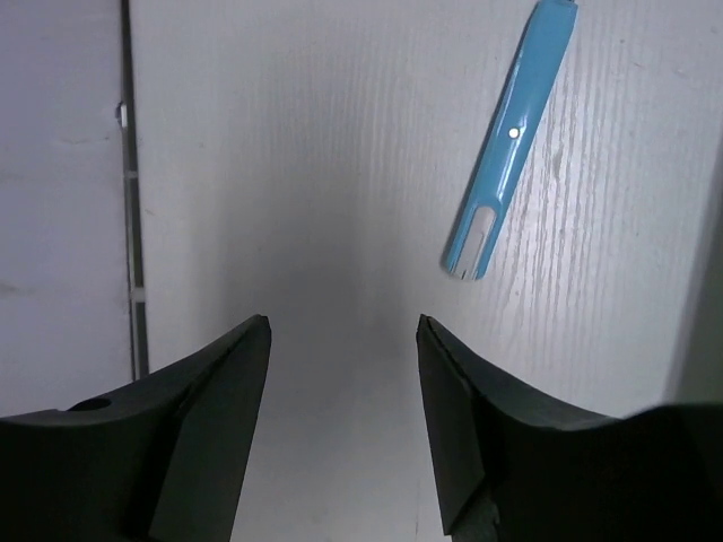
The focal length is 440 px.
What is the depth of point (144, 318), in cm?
24.4
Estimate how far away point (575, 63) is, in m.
0.188
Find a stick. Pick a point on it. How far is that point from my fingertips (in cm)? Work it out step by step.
Where the fingertips would meet: at (342, 327), depth ≈ 14.9 cm
Stick: at (508, 147), depth ≈ 19.0 cm
Forward = object depth - fingertip depth = 19.0 - 14.9 = 4.1 cm
Right of the fingertips ≈ 7.0 cm
Down from the fingertips ≈ -7.3 cm
Total distance = sqrt(forward^2 + right^2 + down^2) = sqrt(4.1^2 + 7.0^2 + (-7.3)^2) = 10.9 cm
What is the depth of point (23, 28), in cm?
22.2
